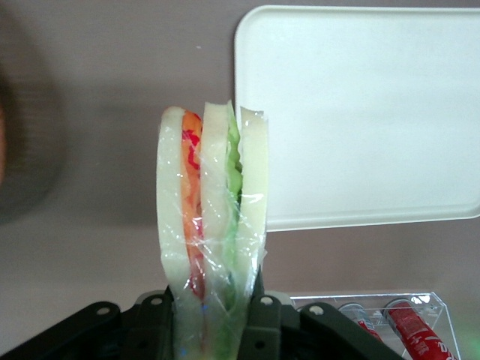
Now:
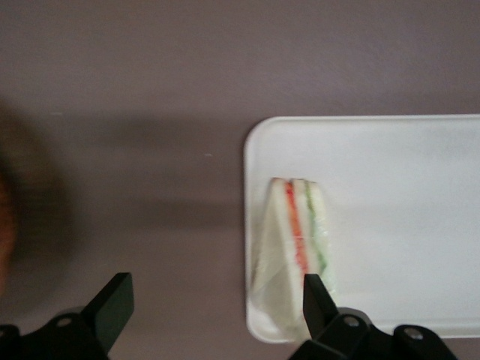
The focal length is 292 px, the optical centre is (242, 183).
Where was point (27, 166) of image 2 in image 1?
[12, 55]
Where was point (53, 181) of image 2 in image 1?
[43, 74]
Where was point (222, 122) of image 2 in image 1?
[212, 12]
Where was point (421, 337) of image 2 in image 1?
on the gripper
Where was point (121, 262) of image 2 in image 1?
[117, 160]
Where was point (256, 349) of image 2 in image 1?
hidden
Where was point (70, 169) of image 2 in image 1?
[60, 61]
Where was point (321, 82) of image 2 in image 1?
out of view
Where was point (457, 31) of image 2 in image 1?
out of view
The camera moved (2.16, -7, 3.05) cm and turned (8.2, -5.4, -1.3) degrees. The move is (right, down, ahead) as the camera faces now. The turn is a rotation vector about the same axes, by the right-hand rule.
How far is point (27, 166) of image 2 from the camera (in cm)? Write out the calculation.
Same point in image 1: (12, 55)
Lens distortion: small
With the camera's turn undone = (12, 55) rotated by (-8.2, 5.4, 1.3) degrees = (65, 104)
Disparity in y = 104 - 166 = -62 px
Pixels from centre = 104 - 183 = -79 px
Depth = (focal length × move down - pixels from centre × move ahead) / disparity = (292 × (-7) - (-79) × 3.05) / (-62) = (-2044 - (-240.95)) / (-62) = -1803.05 / (-62) = 29.1 cm
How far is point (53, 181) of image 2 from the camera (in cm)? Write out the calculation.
Same point in image 1: (43, 74)
Lens distortion: small
With the camera's turn undone = (43, 74) rotated by (-8.2, 5.4, 1.3) degrees = (90, 120)
Disparity in y = 120 - 181 = -61 px
Pixels from centre = 120 - 183 = -63 px
Depth = (focal length × move down - pixels from centre × move ahead) / disparity = (292 × (-7) - (-63) × 3.05) / (-61) = (-2044 - (-192.15)) / (-61) = -1851.85 / (-61) = 30.4 cm
